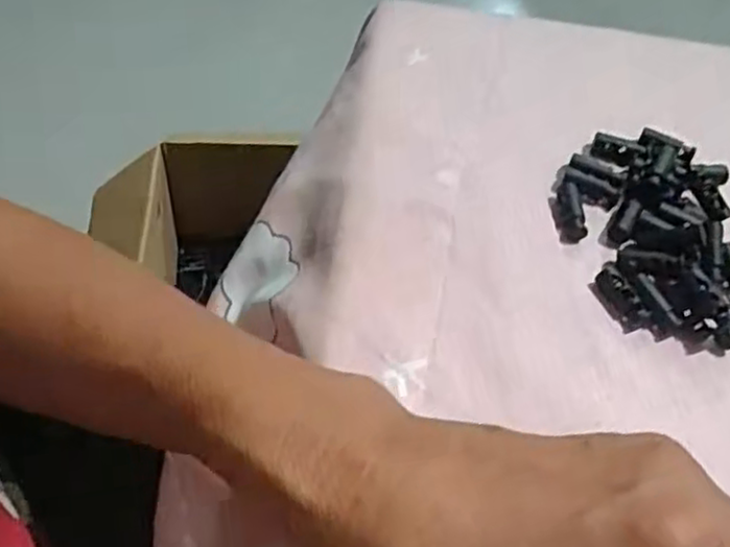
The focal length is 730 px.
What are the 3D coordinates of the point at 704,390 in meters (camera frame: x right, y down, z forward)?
(0.121, 0.042, 0.260)

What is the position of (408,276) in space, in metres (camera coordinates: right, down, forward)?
(0.017, 0.001, 0.276)

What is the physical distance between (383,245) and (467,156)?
6.2 cm

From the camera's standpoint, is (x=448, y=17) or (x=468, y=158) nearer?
(x=468, y=158)

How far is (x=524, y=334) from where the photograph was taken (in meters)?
0.27

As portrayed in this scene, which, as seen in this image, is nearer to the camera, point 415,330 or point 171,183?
point 415,330

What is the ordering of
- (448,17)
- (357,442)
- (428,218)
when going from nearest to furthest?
1. (357,442)
2. (428,218)
3. (448,17)

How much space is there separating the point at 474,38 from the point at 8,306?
9.34 inches

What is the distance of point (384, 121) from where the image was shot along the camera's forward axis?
324 mm

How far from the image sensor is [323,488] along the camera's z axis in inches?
6.99

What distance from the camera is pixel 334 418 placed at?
0.19 meters

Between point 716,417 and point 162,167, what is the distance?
669 millimetres

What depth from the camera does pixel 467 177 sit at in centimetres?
30.6

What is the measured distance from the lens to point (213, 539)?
26.9cm

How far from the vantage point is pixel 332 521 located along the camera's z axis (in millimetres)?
174

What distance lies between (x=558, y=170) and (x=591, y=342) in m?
0.08

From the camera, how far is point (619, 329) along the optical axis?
27.1 centimetres

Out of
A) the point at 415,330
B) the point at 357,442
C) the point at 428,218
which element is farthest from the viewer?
the point at 428,218

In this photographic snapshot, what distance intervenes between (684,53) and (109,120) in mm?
841

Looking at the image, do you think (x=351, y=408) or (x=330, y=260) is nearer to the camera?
(x=351, y=408)

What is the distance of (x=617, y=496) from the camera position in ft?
0.53

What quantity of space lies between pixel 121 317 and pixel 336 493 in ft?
0.33

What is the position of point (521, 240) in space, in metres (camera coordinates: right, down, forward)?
(0.063, -0.013, 0.292)
